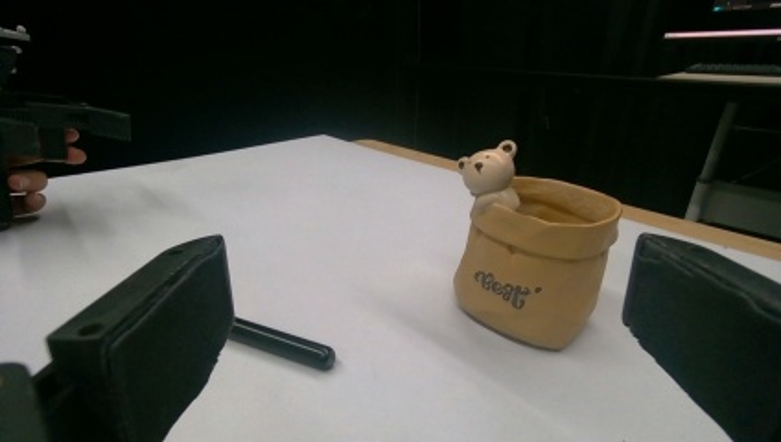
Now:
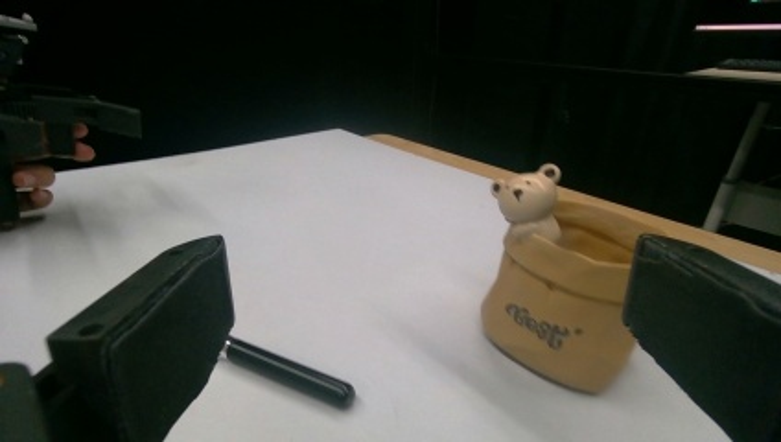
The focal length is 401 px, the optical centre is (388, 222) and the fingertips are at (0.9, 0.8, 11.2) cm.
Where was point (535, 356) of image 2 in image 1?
[501, 318]
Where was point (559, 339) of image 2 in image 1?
[521, 299]
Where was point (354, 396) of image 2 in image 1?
[335, 359]
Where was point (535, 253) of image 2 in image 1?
[496, 220]
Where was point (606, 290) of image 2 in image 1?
[560, 248]
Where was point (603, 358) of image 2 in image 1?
[562, 315]
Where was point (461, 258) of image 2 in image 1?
[438, 244]
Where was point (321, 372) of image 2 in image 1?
[302, 338]
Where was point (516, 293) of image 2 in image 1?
[482, 261]
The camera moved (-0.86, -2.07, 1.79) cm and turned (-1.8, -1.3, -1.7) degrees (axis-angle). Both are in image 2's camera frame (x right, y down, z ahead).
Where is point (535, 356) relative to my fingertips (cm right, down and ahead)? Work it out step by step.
Same point in image 1: (501, 318)
Lens distortion: small
With the camera's turn undone = (501, 318) rotated by (1.8, 1.3, 1.7) degrees = (507, 309)
Disparity in y = 309 − 356 = -47 px
Pixels from centre = 309 − 222 = 87 px
Depth = (focal length × move down − pixels from centre × move ahead) / disparity = (401 × (-2.07) − 87 × 1.79) / (-47) = (-830.07 − 155.73) / (-47) = -985.8 / (-47) = 21.0 cm
Right of the camera = (x − centre x) × depth / focal length = (535 − 388) × 21.0 / 401 = 7.7 cm
Down from the camera = (y − centre y) × depth / focal length = (356 − 222) × 21.0 / 401 = 7.0 cm
From the fingertips = (right, down, depth) − fingertips = (7.7, 7.0, 21.0) − (0.9, 0.8, 11.2) = (6.8, 6.2, 9.8) cm
Would the fingertips close on that exact spot? no
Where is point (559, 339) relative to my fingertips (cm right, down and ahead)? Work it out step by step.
Same point in image 1: (521, 299)
Lens distortion: small
With the camera's turn undone = (521, 299) rotated by (1.8, 1.3, 1.7) degrees = (528, 291)
Disparity in y = 291 − 339 = -48 px
Pixels from centre = 291 − 222 = 69 px
Depth = (focal length × move down − pixels from centre × move ahead) / disparity = (401 × (-2.07) − 69 × 1.79) / (-48) = (-830.07 − 123.51) / (-48) = -953.58 / (-48) = 19.9 cm
Right of the camera = (x − centre x) × depth / focal length = (559 − 388) × 19.9 / 401 = 8.5 cm
Down from the camera = (y − centre y) × depth / focal length = (339 − 222) × 19.9 / 401 = 5.8 cm
From the fingertips = (right, down, depth) − fingertips = (8.5, 5.8, 19.9) − (0.9, 0.8, 11.2) = (7.6, 5.0, 8.7) cm
Would the fingertips close on that exact spot? no
